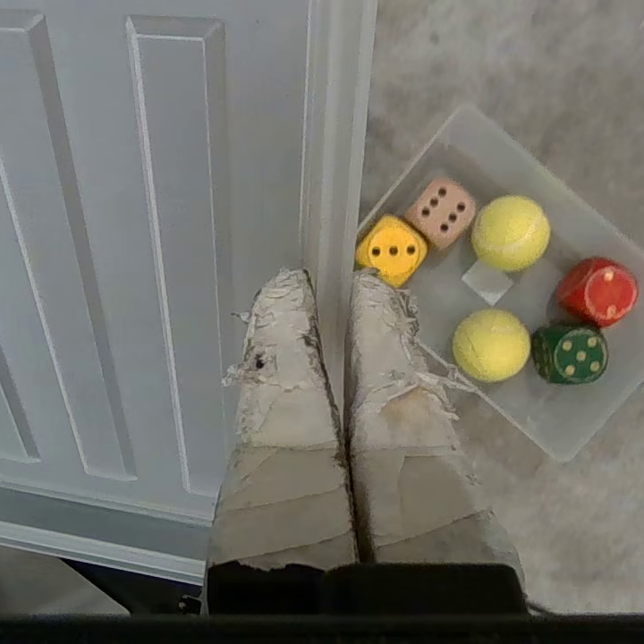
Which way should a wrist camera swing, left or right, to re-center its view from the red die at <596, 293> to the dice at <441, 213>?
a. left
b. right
a
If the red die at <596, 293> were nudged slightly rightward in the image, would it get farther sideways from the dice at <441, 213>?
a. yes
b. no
a
